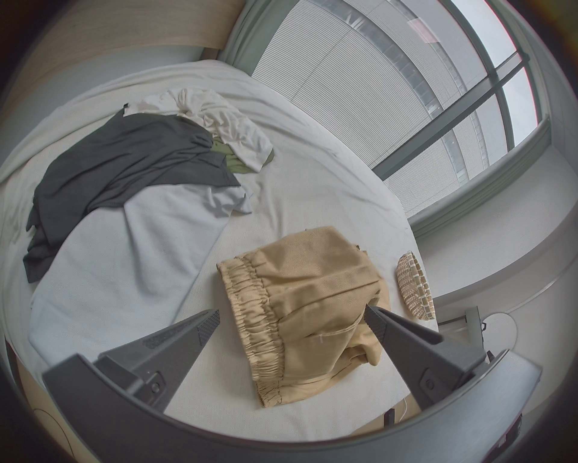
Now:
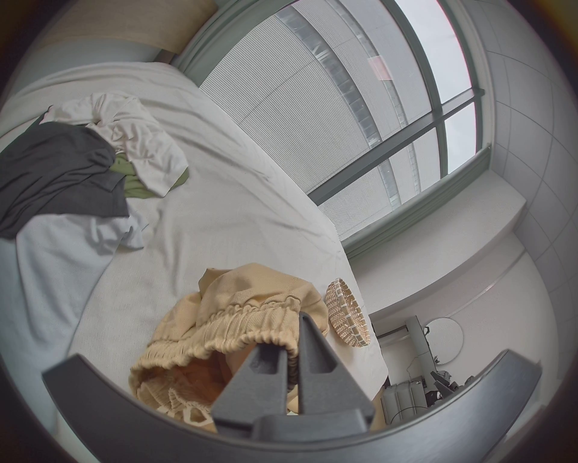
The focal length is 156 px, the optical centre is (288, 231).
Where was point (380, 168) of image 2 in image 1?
[444, 139]
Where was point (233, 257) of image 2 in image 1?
[321, 223]
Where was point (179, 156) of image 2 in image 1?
[264, 138]
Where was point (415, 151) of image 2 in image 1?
[479, 120]
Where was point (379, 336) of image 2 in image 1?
[439, 323]
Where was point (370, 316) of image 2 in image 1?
[433, 300]
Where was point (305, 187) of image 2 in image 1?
[368, 162]
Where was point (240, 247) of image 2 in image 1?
[325, 214]
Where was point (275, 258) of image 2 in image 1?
[354, 227]
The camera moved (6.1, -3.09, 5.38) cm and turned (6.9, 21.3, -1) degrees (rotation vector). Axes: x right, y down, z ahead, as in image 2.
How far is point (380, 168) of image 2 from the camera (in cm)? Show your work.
Match in image 1: (444, 139)
Lens distortion: too large to triangulate
Depth ≈ 129.8 cm
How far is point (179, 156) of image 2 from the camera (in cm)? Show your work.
Match in image 1: (264, 138)
Lens distortion: too large to triangulate
Depth ≈ 29.7 cm
